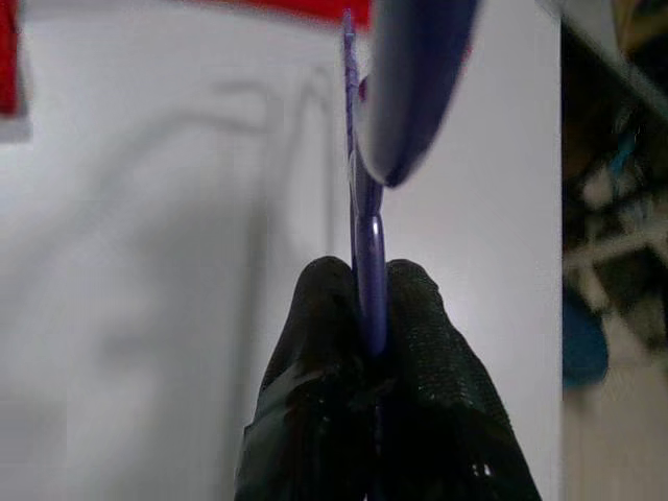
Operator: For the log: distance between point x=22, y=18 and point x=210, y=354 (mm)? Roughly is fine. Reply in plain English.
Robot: The distance separating point x=22, y=18 and point x=210, y=354 is roughly 148 millimeters.
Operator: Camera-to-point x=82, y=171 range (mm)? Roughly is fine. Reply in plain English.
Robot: The distance from the camera to point x=82, y=171 is 155 millimeters.
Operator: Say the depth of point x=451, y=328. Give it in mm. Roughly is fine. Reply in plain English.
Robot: Seen from the camera, point x=451, y=328 lies at a depth of 70 millimeters.
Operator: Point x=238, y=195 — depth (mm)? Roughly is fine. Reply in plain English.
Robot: The depth of point x=238, y=195 is 185 millimeters.
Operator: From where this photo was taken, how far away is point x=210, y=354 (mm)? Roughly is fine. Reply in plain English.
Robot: The range from the camera to point x=210, y=354 is 157 millimeters.
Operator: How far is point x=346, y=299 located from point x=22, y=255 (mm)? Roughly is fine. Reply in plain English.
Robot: Straight-line distance, point x=346, y=299 to point x=22, y=255: 123 millimeters.
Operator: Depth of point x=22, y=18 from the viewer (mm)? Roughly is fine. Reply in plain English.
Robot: The distance between the lens and point x=22, y=18 is 162 millimeters.
